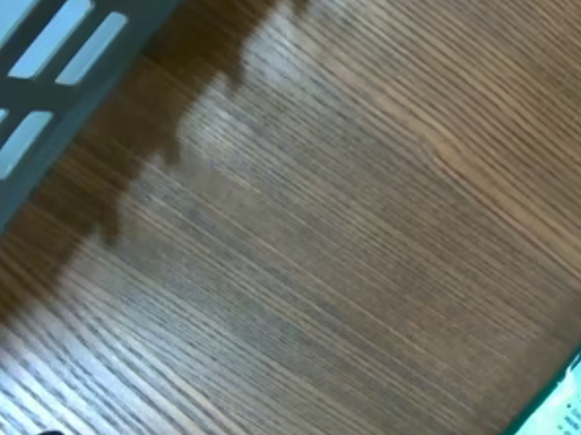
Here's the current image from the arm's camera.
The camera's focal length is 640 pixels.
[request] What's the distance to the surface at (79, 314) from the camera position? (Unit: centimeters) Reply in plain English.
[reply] The distance between the lens and the surface at (79, 314) is 26 centimeters.
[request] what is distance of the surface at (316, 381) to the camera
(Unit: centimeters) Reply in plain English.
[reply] The surface at (316, 381) has a depth from the camera of 24 centimeters.
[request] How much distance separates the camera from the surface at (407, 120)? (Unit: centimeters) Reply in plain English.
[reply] Along the camera's viewing axis, the surface at (407, 120) is 23 centimeters out.
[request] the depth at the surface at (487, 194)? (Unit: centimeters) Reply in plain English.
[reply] Looking through the camera, the surface at (487, 194) is about 22 centimeters away.
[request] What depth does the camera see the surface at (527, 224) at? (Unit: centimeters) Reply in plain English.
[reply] Along the camera's viewing axis, the surface at (527, 224) is 22 centimeters out.
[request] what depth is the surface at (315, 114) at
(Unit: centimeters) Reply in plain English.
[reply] Relative to the camera, the surface at (315, 114) sits at a depth of 24 centimeters.
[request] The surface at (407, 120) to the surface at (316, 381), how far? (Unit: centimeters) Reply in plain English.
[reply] The distance separating the surface at (407, 120) and the surface at (316, 381) is roughly 10 centimeters.
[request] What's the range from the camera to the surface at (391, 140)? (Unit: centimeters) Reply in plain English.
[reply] The distance between the lens and the surface at (391, 140) is 23 centimeters.
